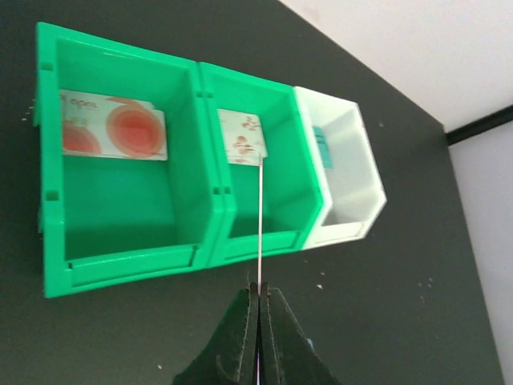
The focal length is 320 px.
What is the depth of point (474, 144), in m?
0.837
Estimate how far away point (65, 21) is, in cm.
30.5
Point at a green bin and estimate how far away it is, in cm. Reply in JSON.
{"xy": [122, 220], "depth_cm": 27.7}
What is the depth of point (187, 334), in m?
0.282
